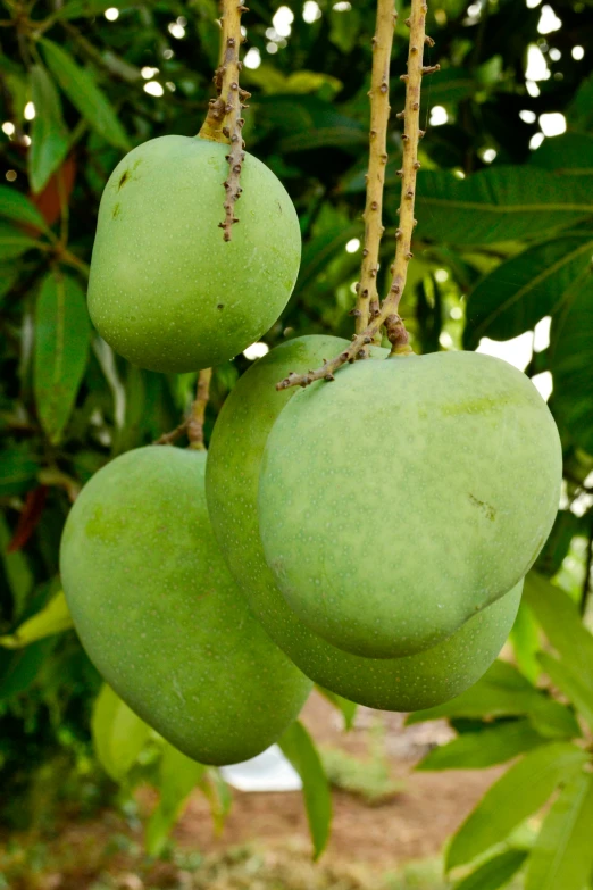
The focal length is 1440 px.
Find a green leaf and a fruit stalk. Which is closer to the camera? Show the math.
Green leaf: at (59, 350), depth: about 72.2 cm
Fruit stalk: at (199, 410), depth: about 57.5 cm
Depths: 57.5 < 72.2
Closer to the camera: fruit stalk
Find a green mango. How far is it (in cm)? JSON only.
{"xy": [260, 582], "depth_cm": 46.9}
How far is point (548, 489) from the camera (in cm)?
42.2
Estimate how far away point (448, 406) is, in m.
0.41
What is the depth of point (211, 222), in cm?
43.9
